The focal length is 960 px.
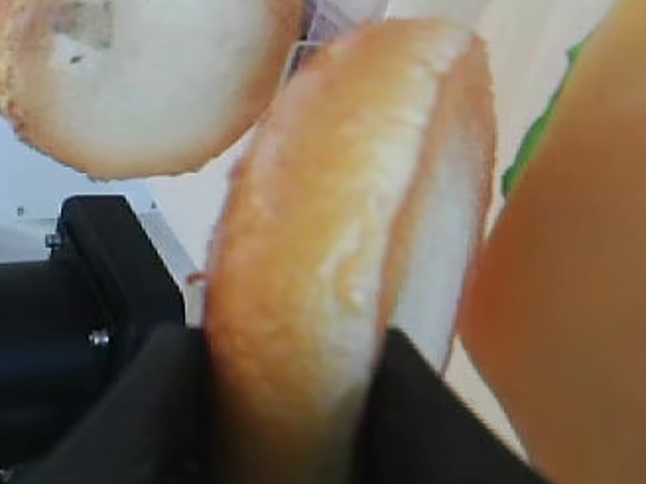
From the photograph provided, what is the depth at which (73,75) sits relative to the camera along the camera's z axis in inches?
10.53

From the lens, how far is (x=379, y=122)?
0.359 ft

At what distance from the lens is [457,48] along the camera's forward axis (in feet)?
0.419

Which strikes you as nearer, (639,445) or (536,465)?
(639,445)

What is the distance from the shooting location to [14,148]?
94.6 cm

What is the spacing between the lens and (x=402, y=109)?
112mm

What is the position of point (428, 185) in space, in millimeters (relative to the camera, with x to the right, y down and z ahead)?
(12, -7, 114)

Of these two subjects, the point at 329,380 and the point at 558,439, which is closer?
the point at 329,380

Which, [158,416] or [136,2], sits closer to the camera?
[158,416]

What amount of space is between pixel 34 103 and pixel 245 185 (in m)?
0.172

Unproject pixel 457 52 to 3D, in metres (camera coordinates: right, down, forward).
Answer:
(0.018, -0.025, 0.127)

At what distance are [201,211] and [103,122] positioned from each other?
0.332ft

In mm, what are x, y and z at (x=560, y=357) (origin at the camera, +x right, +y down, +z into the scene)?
(40, 19, 166)

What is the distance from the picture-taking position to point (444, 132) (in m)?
0.121

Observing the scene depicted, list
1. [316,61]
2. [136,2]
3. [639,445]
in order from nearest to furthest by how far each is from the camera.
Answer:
[316,61], [639,445], [136,2]

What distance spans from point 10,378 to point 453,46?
0.336 m

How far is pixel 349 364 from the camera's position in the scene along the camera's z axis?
0.103 metres

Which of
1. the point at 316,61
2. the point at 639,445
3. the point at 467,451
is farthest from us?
the point at 639,445

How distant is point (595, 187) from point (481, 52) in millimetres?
33

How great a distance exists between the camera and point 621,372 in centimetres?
15.5

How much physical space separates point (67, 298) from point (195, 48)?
7.52 inches

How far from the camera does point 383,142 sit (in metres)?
0.108

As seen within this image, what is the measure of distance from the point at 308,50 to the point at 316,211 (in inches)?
7.91
